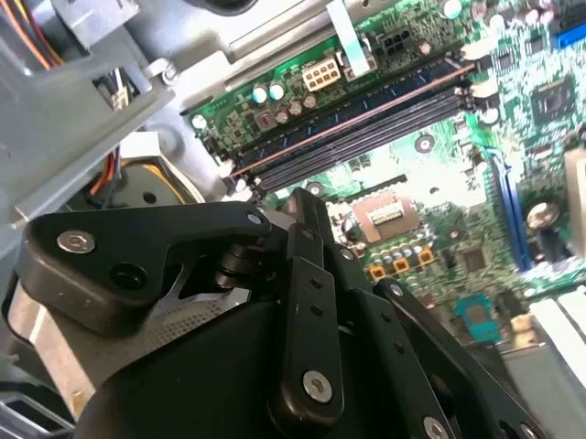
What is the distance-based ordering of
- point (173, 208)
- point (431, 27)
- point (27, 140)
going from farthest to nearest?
point (431, 27)
point (27, 140)
point (173, 208)

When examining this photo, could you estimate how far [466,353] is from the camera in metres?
0.10

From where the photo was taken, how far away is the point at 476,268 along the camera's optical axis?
27.1cm

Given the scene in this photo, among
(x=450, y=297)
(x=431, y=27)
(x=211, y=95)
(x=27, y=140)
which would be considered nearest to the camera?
(x=27, y=140)

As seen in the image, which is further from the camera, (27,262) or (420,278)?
(420,278)

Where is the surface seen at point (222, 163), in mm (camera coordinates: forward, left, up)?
(224, 43, 35)

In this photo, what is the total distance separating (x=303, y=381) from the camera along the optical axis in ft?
0.20

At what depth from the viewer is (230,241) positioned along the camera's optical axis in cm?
10.3

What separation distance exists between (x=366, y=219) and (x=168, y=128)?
5.75 inches

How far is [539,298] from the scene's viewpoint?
0.936 ft

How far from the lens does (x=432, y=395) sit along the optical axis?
7.2 centimetres

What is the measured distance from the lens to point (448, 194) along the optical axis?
24.0 cm

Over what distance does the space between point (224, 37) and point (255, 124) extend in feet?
0.17

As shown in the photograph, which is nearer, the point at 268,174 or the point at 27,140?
the point at 27,140

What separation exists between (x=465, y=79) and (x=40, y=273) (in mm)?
204

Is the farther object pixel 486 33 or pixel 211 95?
pixel 211 95

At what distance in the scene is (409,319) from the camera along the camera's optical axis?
0.10 m

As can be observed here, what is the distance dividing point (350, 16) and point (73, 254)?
0.18 meters

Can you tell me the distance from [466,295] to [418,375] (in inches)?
9.58

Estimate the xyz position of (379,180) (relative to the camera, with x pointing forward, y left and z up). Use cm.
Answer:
(23.6, -5.7, 2.5)

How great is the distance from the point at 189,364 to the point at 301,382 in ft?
0.07

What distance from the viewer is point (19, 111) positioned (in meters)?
0.12

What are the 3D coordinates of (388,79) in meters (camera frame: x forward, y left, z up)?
(0.195, -0.052, 0.076)
